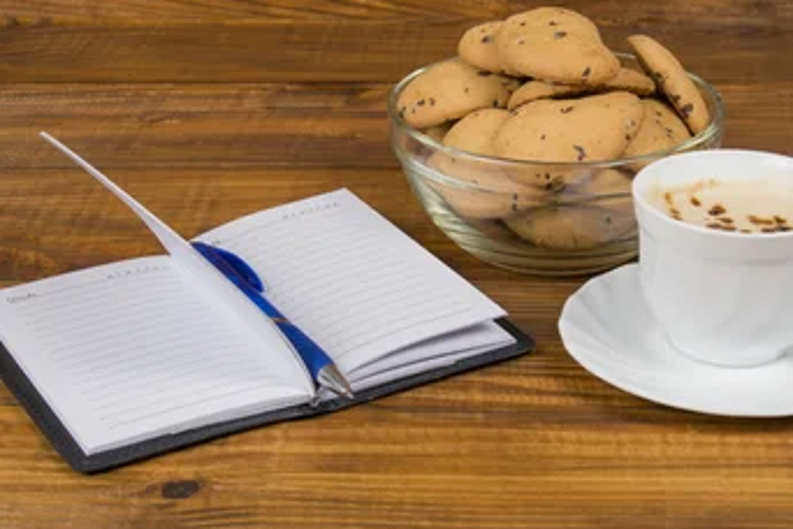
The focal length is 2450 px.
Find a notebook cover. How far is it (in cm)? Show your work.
Position in the image: (198, 432)
Endpoints: (22, 404), (532, 349)
Apparent size = √((532 − 22)² + (404 − 349)²) = 513 px
Actual size ≈ 21.0 cm
Distance = focal length × actual size / apparent size = 2450 × 21.0 / 513 = 100.3 cm
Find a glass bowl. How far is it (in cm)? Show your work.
Position in the image: (532, 205)
Endpoints: (411, 186), (717, 145)
Apparent size = √((717 − 411)² + (186 − 145)²) = 309 px
Actual size ≈ 13.5 cm
Distance = focal length × actual size / apparent size = 2450 × 13.5 / 309 = 107.0 cm
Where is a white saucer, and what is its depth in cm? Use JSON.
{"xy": [722, 388], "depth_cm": 97.3}
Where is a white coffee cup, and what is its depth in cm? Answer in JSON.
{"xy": [747, 267], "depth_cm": 95.6}
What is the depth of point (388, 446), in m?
0.959
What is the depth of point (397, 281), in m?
1.052
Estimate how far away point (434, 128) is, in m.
1.096
